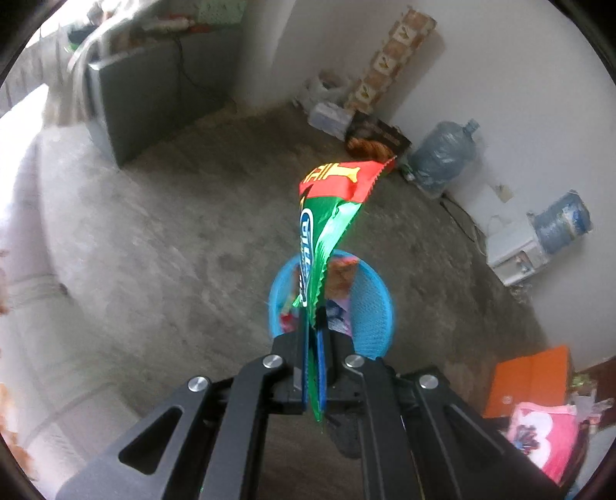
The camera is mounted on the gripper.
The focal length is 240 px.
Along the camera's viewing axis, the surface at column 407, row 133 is 1156 mm out.
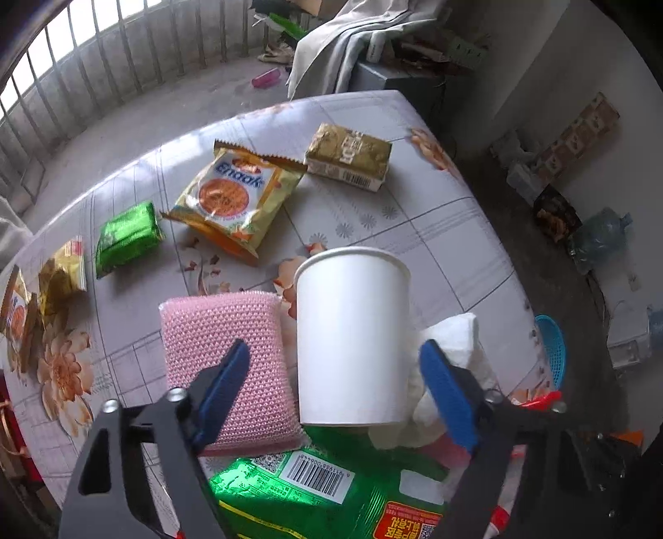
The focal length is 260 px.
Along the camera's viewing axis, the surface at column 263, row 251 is 190 mm out.
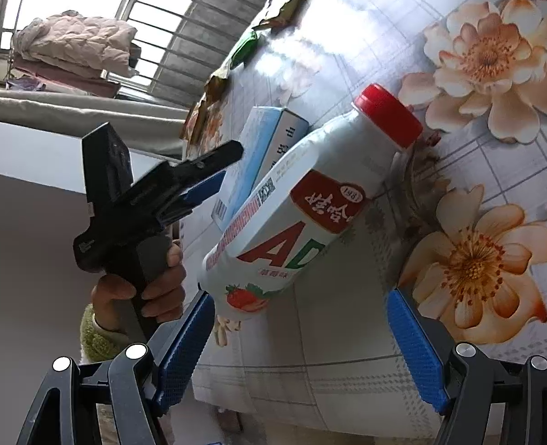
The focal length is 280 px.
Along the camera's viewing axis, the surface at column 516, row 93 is 100 mm out.
